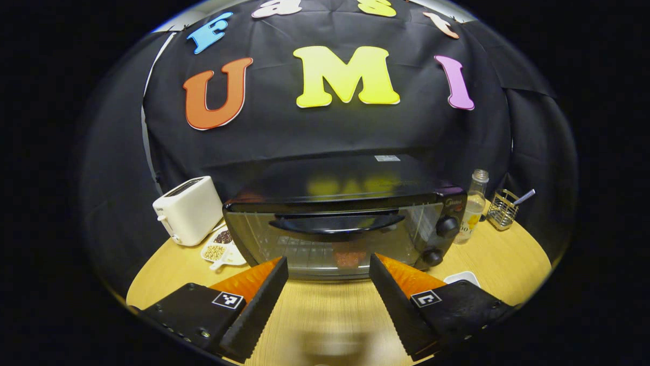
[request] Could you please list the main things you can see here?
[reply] I can see a black toaster oven, a white box-shaped appliance, a small dish of food, a clear bottle, a wire holder, a wooden table and colourful letters on a black cloth.
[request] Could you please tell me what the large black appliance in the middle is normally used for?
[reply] It is normally used for toasting, baking or heating food.
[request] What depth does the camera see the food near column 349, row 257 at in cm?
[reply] Along the camera's viewing axis, the food near column 349, row 257 is 22.6 cm out.
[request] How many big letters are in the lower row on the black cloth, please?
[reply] Three letters
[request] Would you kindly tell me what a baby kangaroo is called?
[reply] A baby kangaroo is called a joey.
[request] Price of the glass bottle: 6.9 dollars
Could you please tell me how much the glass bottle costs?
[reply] The glass bottle costs 6.9 dollars.
